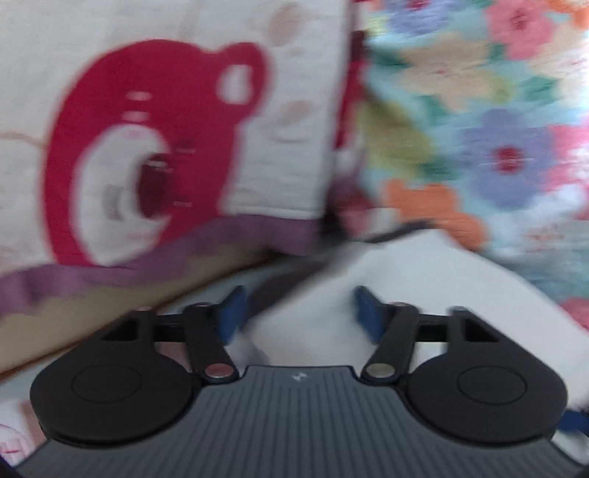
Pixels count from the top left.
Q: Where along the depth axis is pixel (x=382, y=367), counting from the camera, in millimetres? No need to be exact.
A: Approximately 61 mm
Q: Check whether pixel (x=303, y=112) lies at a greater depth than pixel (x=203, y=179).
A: Yes
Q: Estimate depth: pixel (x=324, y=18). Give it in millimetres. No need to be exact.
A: Approximately 231 mm
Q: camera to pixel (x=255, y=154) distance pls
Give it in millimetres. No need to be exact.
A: Approximately 271 mm
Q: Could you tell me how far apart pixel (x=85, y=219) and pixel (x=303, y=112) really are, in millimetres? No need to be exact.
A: Approximately 239 mm
